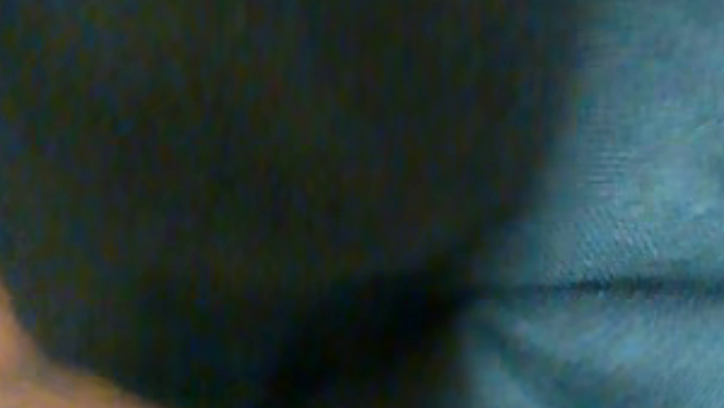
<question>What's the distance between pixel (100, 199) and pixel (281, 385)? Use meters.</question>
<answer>0.028</answer>
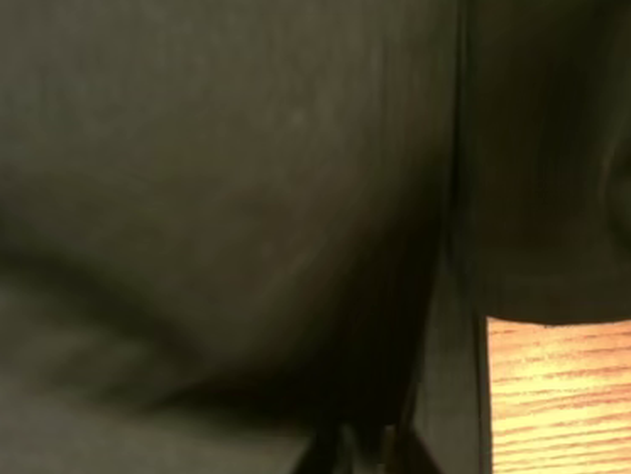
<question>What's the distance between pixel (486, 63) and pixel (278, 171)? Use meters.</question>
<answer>0.068</answer>
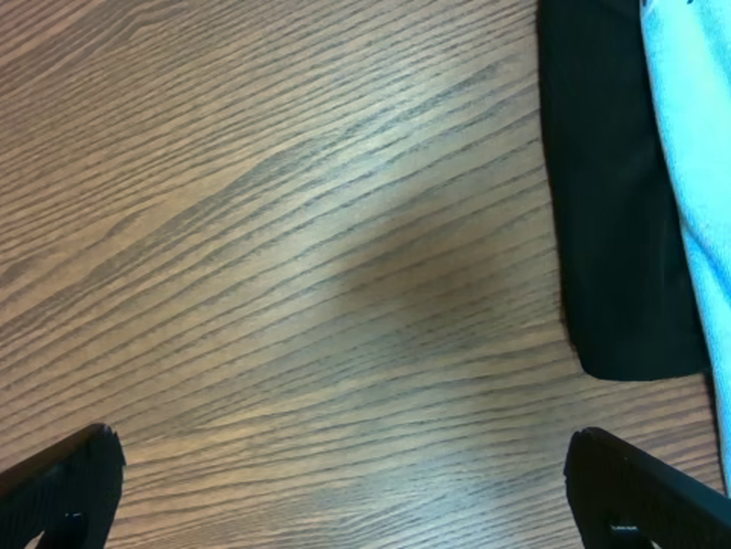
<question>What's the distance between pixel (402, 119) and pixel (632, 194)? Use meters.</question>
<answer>0.107</answer>
